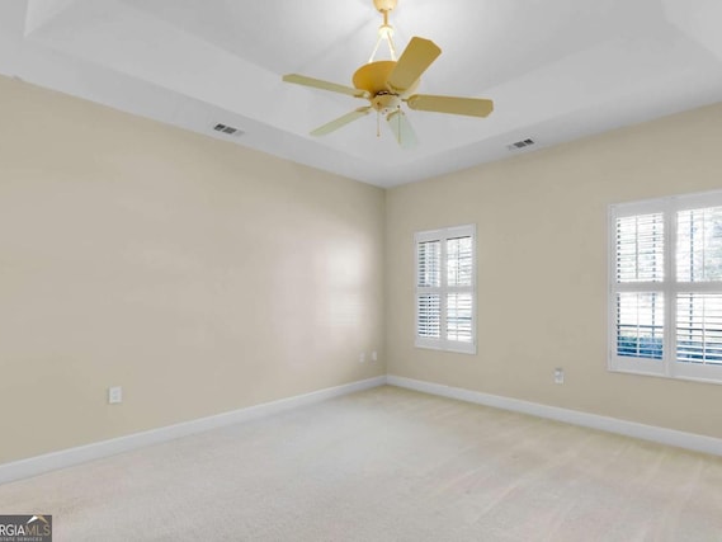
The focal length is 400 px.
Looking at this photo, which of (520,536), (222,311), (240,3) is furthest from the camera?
(222,311)

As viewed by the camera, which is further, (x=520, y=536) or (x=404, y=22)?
(x=404, y=22)

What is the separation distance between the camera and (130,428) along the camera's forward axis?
3.41 metres

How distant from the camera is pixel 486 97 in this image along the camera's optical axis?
3.69 metres

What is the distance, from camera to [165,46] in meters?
2.95

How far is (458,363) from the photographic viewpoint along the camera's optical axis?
486 cm

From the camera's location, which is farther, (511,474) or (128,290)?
(128,290)

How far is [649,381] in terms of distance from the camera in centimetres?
343

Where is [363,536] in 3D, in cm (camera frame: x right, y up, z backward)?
(2, -142, -216)

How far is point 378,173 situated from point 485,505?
3788mm

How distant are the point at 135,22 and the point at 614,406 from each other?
16.1 ft

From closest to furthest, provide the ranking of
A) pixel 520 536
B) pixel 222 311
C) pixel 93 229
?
1. pixel 520 536
2. pixel 93 229
3. pixel 222 311

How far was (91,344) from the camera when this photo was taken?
3261 millimetres

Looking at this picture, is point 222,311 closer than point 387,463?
No

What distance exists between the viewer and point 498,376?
4480 millimetres

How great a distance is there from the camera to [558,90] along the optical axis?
3.31 metres

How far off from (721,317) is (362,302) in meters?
3.68

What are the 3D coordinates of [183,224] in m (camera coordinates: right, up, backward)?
(-1.64, 0.44, -3.80)

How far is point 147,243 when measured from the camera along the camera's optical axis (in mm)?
3582

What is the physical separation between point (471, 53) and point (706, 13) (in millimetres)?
1483

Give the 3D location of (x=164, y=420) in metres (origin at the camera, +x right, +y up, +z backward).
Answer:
(-1.72, -1.31, -3.61)

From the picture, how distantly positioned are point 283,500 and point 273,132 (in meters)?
3.05

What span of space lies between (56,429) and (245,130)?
284cm
